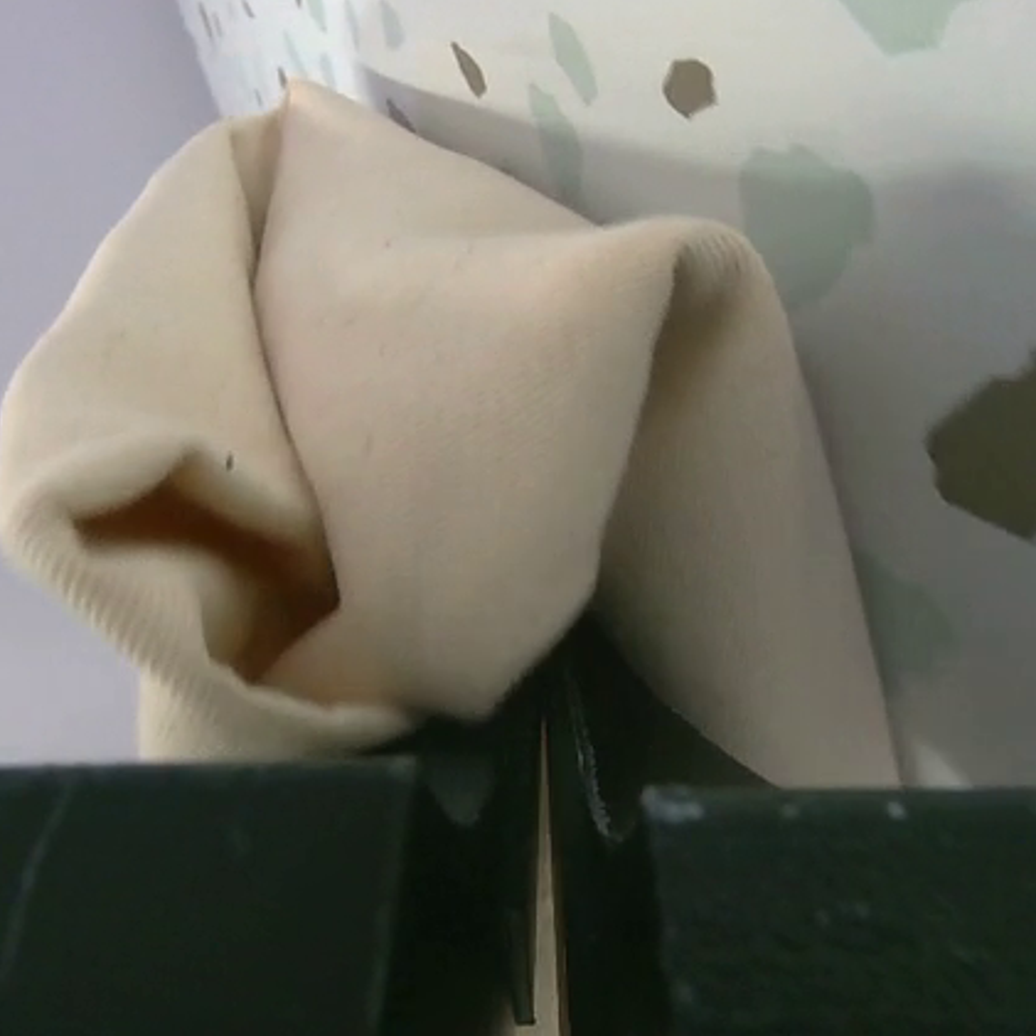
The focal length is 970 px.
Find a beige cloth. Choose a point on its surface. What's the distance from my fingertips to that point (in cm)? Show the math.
Where the fingertips would meet: at (544, 602), depth ≈ 14.9 cm
Beige cloth: at (345, 422), depth ≈ 10.7 cm
Ahead = object depth − fingertip depth = 10.7 − 14.9 = -4.2 cm
Right of the fingertips ≈ -2.2 cm
Down from the fingertips ≈ -2.5 cm
Straight-line distance = √(ahead² + right² + down²) = √((-4.2)² + (-2.2)² + (-2.5)²) = 5.4 cm
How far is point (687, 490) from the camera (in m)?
0.105
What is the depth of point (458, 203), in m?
0.142
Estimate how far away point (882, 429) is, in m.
0.107
